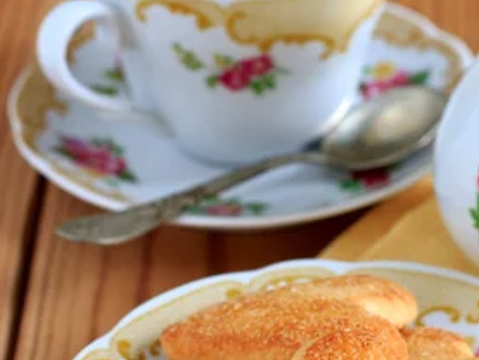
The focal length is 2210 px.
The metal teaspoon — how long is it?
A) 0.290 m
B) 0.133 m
B
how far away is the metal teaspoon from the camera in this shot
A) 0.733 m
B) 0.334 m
A
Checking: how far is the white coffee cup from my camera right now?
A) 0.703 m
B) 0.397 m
A
